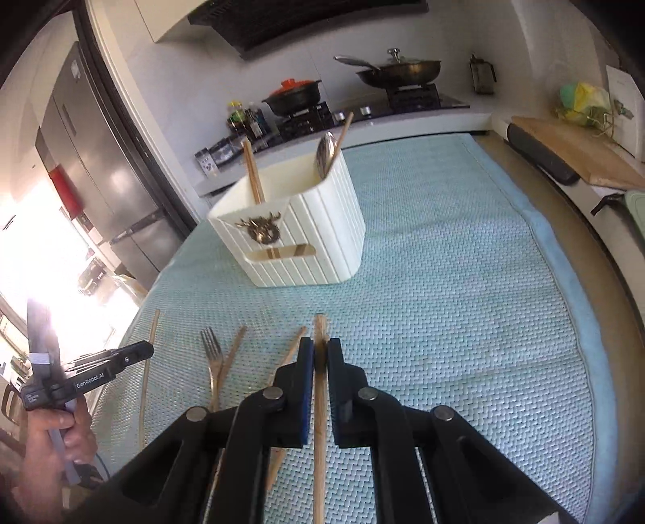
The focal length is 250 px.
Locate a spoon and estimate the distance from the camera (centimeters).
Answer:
(325,155), 28.0 centimeters

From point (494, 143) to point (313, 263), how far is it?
559 mm

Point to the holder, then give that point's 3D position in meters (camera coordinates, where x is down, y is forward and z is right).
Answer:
(298,246), at (-0.035, 0.268, -0.021)

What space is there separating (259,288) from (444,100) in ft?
2.823

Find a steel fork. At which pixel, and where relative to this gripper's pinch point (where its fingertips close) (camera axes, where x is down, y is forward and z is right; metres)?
[212, 355], offset (0.062, 0.160, -0.138)

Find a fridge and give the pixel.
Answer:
(93, 177)

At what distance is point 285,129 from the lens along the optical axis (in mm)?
830

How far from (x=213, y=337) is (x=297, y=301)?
0.430 feet

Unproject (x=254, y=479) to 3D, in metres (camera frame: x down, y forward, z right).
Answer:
(0.044, 0.040, -0.014)

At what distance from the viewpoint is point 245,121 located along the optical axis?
1003 millimetres

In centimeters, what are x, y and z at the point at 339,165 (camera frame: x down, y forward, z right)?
(-12.9, 25.9, 2.3)

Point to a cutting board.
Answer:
[573,149]

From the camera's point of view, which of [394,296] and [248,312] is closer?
[394,296]

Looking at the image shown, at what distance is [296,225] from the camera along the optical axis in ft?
0.795

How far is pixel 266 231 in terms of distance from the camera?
0.835 feet

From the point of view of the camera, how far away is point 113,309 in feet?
8.636

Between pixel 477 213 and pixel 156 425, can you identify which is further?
pixel 477 213

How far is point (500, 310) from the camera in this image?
19.4cm

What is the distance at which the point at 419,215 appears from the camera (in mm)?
336

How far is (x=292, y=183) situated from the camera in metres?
0.333

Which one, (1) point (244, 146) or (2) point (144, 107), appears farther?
(2) point (144, 107)

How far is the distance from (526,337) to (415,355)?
11.3 cm
